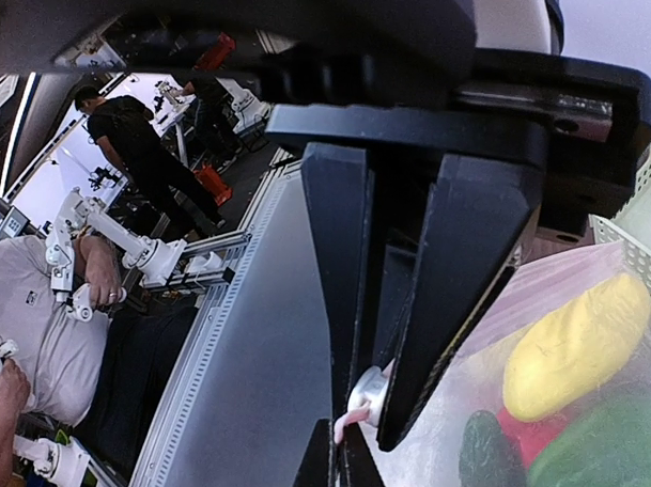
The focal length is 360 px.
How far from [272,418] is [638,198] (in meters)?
0.587

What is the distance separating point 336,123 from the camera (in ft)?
0.274

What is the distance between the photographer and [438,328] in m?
0.075

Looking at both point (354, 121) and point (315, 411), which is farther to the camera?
point (315, 411)

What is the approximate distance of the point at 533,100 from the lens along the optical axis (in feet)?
0.205

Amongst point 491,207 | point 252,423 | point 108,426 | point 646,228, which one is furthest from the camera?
point 108,426

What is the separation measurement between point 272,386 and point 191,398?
20.5cm

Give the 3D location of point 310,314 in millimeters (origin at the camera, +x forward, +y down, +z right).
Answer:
(570, 113, -24)

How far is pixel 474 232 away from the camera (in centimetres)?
6.7

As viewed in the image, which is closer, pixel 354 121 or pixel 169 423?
pixel 354 121

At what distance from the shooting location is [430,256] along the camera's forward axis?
0.072 metres

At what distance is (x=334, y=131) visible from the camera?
8.3cm

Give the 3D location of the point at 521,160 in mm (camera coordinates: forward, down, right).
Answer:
(62, -16, 38)

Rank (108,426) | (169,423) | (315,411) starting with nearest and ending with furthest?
(315,411), (169,423), (108,426)

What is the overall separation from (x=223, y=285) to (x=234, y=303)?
79mm

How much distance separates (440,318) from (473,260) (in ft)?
0.049

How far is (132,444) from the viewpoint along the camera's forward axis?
64.4cm

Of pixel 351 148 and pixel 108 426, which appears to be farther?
pixel 108 426

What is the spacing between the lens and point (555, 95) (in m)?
0.061

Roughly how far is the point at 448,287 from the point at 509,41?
61 millimetres

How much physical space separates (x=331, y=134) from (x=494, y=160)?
0.038m

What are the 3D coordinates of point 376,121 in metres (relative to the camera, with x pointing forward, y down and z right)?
(0.078, -0.028, 0.011)

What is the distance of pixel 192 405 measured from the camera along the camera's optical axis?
59.9 centimetres
